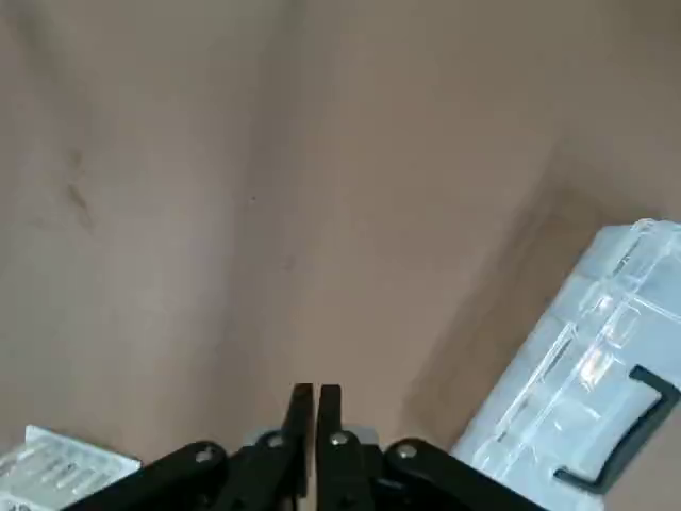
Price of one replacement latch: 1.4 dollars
> Checking: how far is the translucent box seen at (596, 361) from my camera right now? Give it in millimeters.
~393 mm
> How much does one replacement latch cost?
One replacement latch costs 1.4 dollars.
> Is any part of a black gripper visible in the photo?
Yes, black gripper fingers are visible at the bottom.
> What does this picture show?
A black gripper points over a plain brownish surface, with a clear plastic box with a dark handle on the right and part of a white slotted object at the lower left.
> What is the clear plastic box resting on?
It is resting on a plain brownish surface.
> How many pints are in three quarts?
There are six pints in three quarts.
> So which is further, the spot at (292, 449) or the spot at (210, 142)?
the spot at (210, 142)
